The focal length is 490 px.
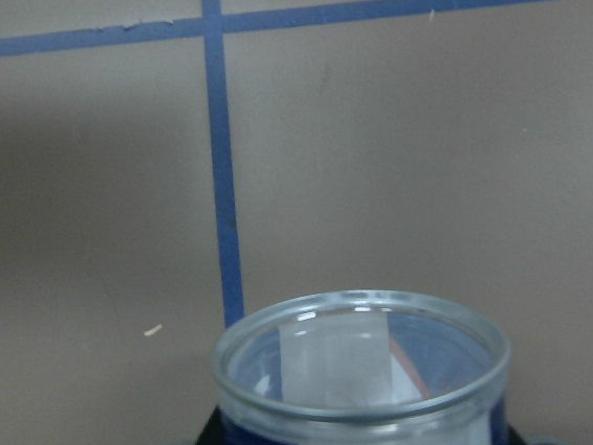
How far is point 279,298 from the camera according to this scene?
0.23 metres

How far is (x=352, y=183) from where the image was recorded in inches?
9.26

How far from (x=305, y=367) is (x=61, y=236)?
144 millimetres

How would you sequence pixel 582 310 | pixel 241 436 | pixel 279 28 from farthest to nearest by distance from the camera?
pixel 279 28
pixel 582 310
pixel 241 436

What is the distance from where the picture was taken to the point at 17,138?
0.821ft

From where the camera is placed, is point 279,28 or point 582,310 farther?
point 279,28

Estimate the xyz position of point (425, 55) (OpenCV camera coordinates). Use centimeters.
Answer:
(6.3, -8.2, 23.7)

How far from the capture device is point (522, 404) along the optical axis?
8.69 inches

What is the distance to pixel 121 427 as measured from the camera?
0.23 metres

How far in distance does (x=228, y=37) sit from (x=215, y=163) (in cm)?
6.4

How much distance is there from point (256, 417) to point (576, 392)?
0.551ft

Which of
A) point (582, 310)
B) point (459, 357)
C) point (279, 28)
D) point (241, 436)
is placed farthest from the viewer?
point (279, 28)

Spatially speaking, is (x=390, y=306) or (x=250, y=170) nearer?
(x=390, y=306)

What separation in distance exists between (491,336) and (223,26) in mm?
196

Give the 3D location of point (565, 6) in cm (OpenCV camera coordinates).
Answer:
(13.1, -10.6, 23.4)

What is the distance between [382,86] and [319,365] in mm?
137

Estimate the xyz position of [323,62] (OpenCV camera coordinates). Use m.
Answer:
(0.013, -0.079, 0.241)

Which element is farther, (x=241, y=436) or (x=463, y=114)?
(x=463, y=114)

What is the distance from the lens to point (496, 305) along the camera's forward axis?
8.87 inches

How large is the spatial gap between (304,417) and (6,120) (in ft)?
0.72

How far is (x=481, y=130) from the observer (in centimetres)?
23.2

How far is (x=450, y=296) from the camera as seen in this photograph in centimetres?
22.7

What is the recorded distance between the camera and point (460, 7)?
238 millimetres
